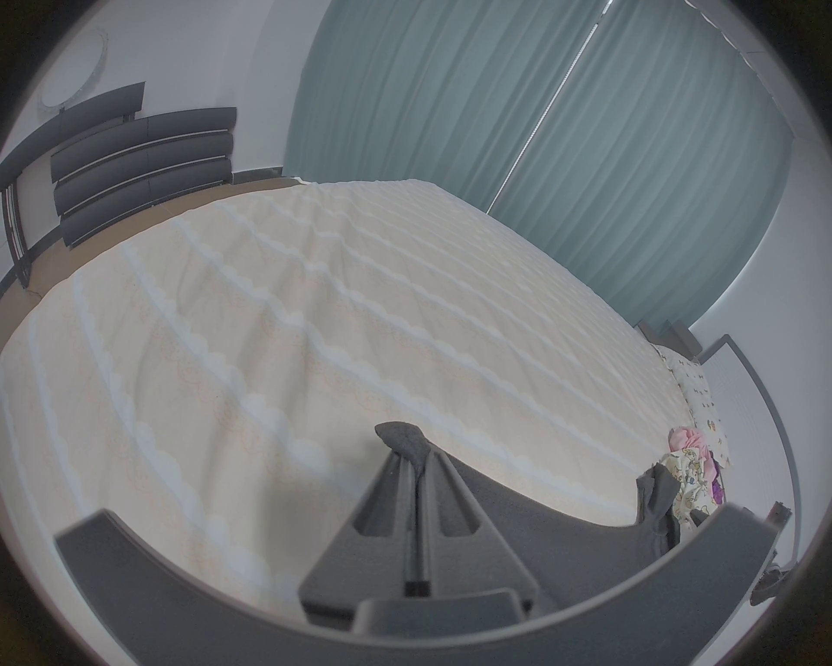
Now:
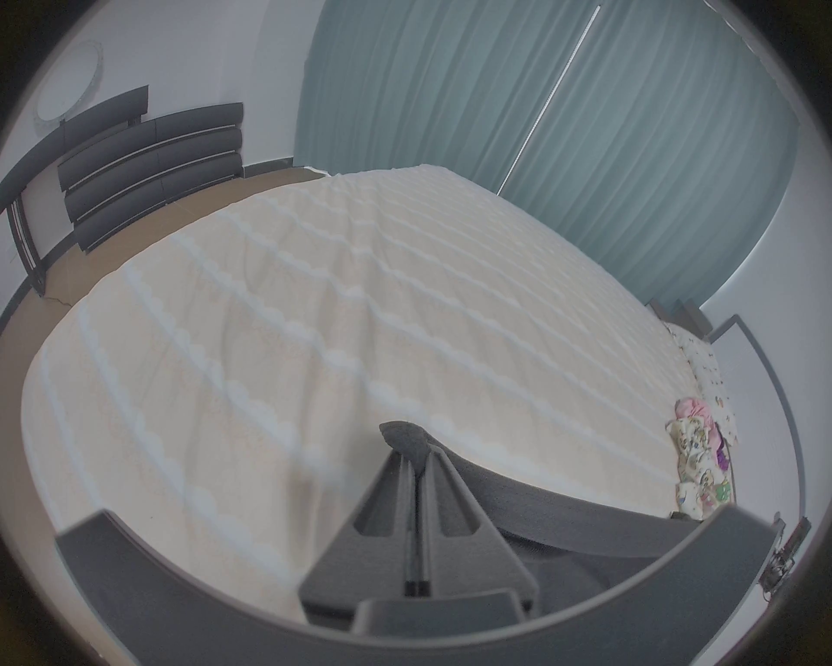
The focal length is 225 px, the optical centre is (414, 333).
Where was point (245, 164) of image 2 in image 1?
[234, 170]
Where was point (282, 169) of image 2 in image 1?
[271, 178]
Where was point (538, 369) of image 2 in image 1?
[521, 415]
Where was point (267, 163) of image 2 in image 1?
[256, 171]
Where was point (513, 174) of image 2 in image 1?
[504, 191]
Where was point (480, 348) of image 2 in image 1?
[448, 393]
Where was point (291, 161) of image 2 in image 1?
[281, 171]
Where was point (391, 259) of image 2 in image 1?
[350, 279]
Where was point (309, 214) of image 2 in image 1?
[268, 224]
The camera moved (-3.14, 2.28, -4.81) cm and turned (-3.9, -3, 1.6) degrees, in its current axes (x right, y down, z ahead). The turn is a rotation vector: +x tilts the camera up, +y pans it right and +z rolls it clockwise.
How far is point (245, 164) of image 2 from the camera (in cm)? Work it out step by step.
Same point in image 1: (234, 170)
Lens distortion: too large to triangulate
Estimated depth ≈ 119.0 cm
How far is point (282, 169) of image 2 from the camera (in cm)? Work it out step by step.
Same point in image 1: (271, 178)
Lens distortion: too large to triangulate
Estimated depth ≈ 146.7 cm
